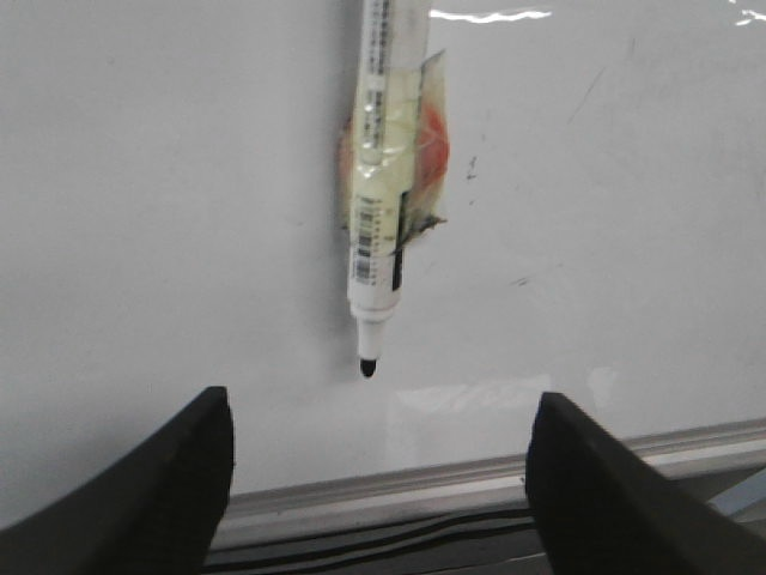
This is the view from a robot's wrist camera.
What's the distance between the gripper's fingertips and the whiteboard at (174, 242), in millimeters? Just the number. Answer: 87
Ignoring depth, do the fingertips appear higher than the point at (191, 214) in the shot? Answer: no
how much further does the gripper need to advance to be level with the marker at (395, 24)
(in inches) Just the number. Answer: 2.0
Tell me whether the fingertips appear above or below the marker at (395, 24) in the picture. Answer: below
